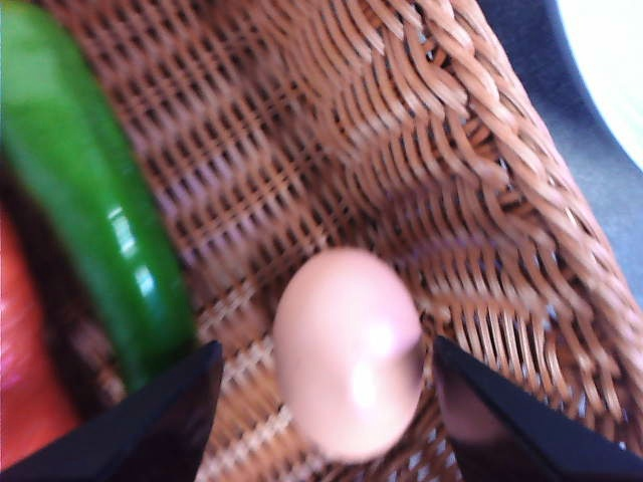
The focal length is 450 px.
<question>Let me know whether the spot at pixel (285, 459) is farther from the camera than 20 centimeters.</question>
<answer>nope</answer>
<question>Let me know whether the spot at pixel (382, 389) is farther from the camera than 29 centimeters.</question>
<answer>nope</answer>
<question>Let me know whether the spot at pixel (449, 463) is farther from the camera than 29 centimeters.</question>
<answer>nope</answer>
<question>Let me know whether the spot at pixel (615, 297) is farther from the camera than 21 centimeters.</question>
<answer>nope</answer>
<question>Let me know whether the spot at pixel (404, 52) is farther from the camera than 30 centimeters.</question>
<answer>nope</answer>
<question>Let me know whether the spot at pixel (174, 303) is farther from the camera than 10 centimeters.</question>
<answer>yep</answer>
